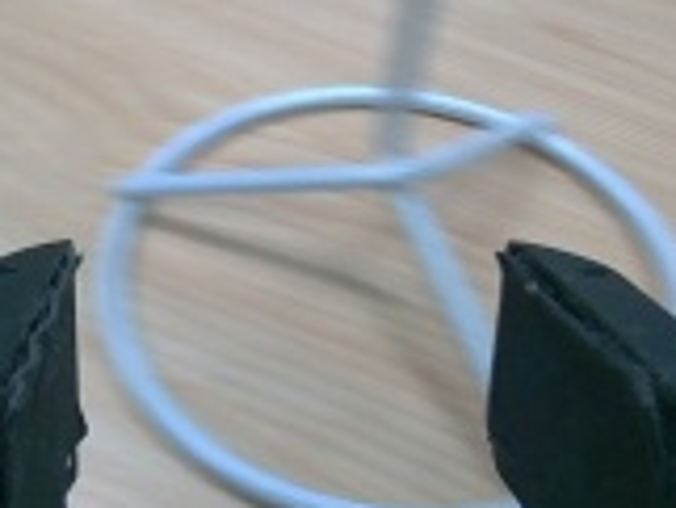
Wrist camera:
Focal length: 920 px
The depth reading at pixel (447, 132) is twenty-six centimetres.
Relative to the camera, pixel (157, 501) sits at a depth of seventeen centimetres.
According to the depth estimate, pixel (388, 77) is twenty-six centimetres from the camera.
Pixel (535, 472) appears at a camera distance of ten centimetres.
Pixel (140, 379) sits nineteen centimetres from the camera.
